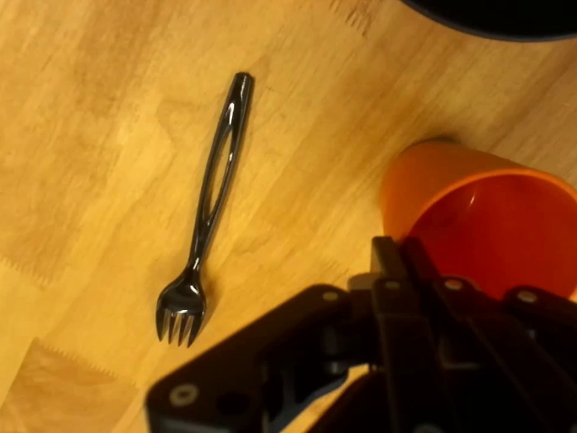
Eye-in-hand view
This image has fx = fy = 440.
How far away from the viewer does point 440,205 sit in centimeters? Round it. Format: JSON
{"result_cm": 24}
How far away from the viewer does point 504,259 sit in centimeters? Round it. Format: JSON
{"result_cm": 21}
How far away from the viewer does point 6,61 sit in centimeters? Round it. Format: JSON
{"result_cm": 22}
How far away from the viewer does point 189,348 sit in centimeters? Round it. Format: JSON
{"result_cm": 29}
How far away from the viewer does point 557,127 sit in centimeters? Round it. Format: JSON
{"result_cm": 22}
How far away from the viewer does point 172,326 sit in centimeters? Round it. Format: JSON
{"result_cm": 28}
